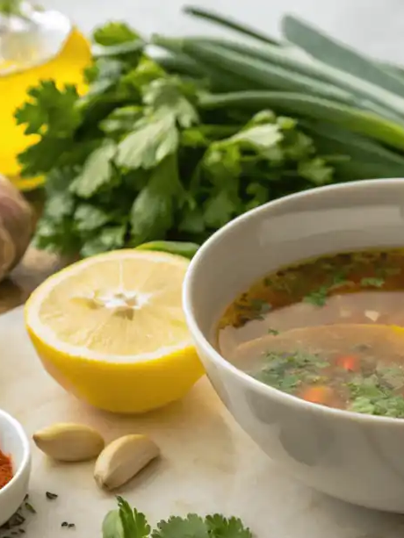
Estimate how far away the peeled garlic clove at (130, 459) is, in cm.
82.0
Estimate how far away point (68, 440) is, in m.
0.829
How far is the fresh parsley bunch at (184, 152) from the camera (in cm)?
94.5
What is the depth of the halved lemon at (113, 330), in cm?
85.2
